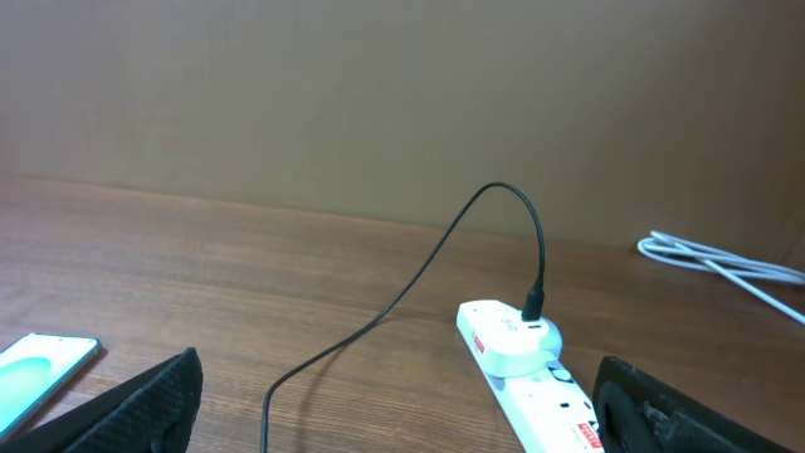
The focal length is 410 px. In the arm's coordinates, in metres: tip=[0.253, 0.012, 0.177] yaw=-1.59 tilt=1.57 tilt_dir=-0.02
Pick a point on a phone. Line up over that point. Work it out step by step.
Phone: at (43, 359)
Spot straight below the gripper: below the picture
Offset right in the picture ≈ -0.270 m
Offset up in the picture ≈ 0.176 m
Picture right, in the arm's axes = (cos(yaw), sin(yaw)) = (cos(-1.59), sin(-1.59)) = (-0.019, -1.000)
Picture up, in the arm's axes = (-sin(yaw), cos(yaw)) = (1.000, -0.019)
Move = offset right · picture right + offset up · picture up = -0.270 · (-0.019, -1.000) + 0.176 · (1.000, -0.019) = (0.181, 0.267) m
Goal = tip + move = (0.253, 0.012) + (0.181, 0.267) = (0.434, 0.279) m
Length of the move = √(0.181² + 0.267²) = 0.323 m
Already lined up (within 0.02 m)? 0.323 ≥ 0.02, so no
